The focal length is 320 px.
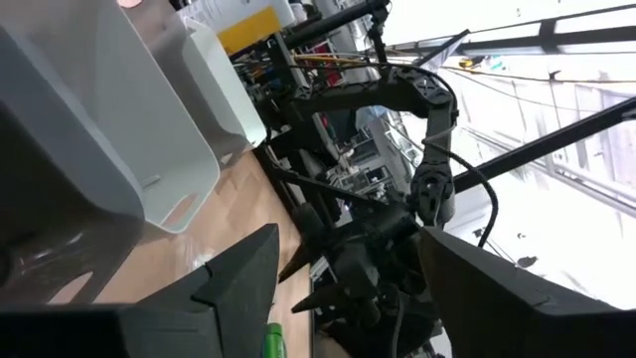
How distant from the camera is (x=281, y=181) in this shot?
2.945 feet

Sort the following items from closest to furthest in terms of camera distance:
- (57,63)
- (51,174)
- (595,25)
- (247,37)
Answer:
(51,174) < (57,63) < (247,37) < (595,25)

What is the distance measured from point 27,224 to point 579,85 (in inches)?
168.72

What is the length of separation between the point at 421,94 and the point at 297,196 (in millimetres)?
546

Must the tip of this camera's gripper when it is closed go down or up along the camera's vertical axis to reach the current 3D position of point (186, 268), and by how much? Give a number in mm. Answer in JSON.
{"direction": "down", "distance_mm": 85}

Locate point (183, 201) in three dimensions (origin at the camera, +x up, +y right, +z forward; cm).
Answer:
(-1.7, -12.7, 29.7)

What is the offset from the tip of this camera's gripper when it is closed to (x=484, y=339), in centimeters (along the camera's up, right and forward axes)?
(-1.6, 2.6, -3.8)

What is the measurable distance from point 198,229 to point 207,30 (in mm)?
355

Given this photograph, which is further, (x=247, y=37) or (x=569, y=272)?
(x=569, y=272)

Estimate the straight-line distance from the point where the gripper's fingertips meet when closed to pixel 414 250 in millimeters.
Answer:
301

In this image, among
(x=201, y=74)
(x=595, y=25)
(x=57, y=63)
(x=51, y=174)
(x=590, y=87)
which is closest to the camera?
(x=51, y=174)

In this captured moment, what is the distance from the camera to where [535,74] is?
11.682 feet

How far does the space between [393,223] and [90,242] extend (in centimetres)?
31.0

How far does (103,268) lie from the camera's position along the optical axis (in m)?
0.201

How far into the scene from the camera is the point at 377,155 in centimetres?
392.6

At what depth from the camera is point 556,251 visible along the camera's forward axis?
3.950m

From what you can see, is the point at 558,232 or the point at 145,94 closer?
the point at 145,94

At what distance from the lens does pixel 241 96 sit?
608 mm

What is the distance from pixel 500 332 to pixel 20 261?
9.63 inches

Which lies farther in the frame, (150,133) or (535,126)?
(535,126)

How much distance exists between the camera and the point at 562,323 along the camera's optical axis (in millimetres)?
51

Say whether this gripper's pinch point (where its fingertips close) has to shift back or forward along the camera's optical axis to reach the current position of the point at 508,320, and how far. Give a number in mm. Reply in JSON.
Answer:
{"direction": "back", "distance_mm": 46}

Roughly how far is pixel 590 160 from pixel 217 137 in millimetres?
4505

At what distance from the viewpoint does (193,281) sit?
66 millimetres

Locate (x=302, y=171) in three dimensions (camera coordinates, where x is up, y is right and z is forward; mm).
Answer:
(43, -72, 1272)

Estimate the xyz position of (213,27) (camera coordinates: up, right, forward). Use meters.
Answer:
(0.297, -0.206, 0.612)

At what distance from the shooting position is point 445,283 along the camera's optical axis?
88 mm
